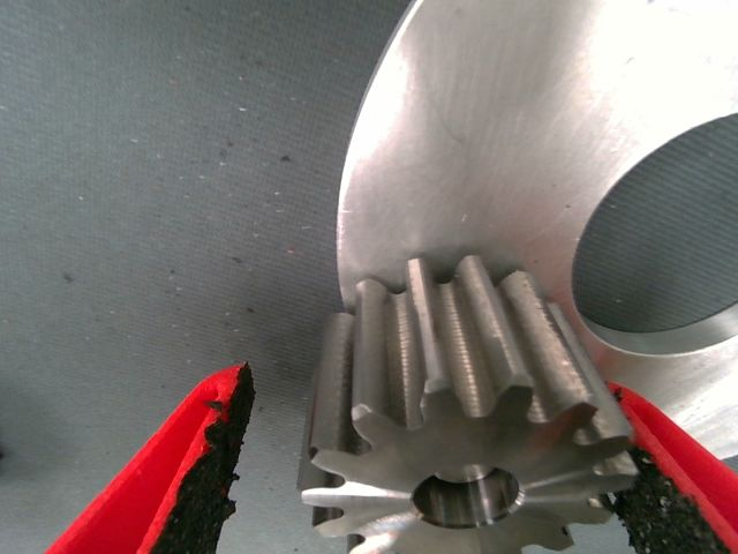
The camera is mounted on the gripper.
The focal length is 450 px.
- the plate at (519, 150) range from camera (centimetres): 7.6
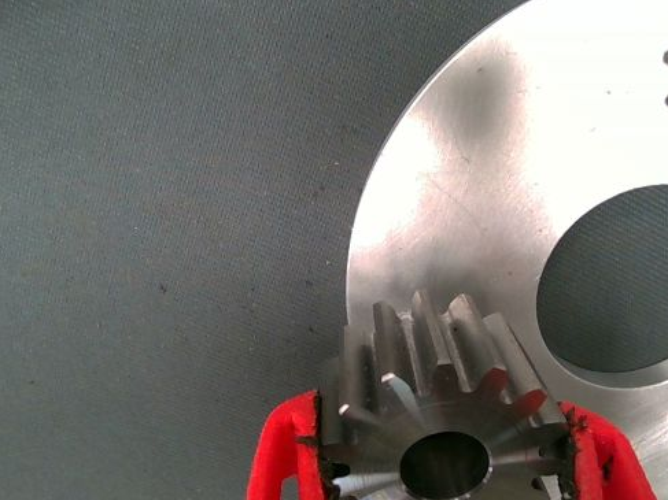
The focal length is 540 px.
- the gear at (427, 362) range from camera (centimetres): 8.1
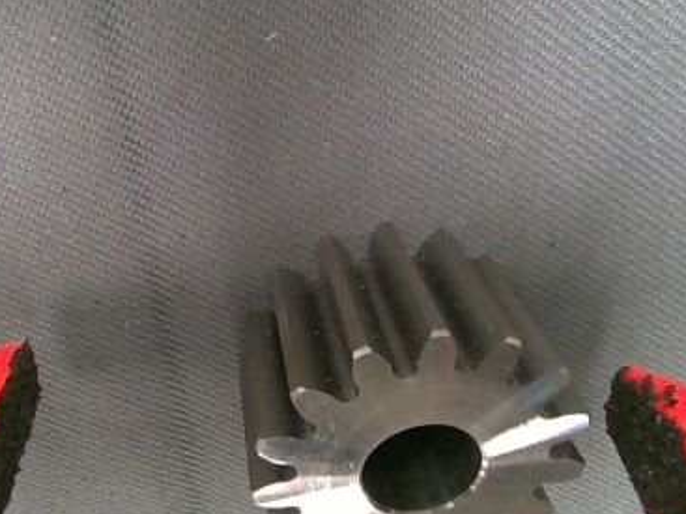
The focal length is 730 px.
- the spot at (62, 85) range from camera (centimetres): 8.3
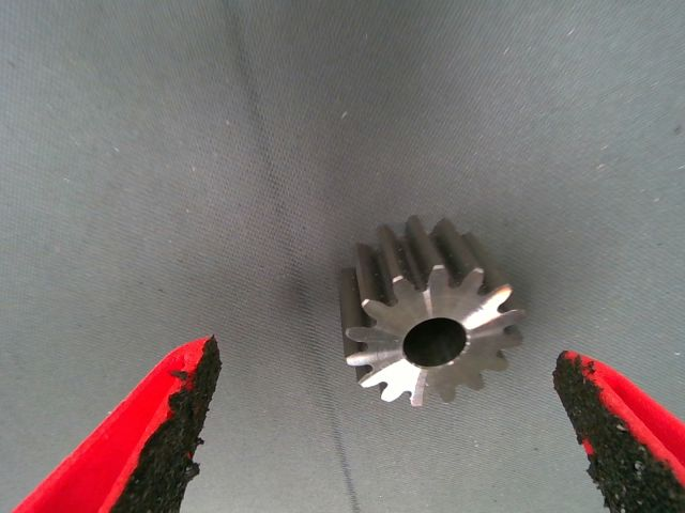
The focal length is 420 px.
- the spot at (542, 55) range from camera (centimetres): 9.0
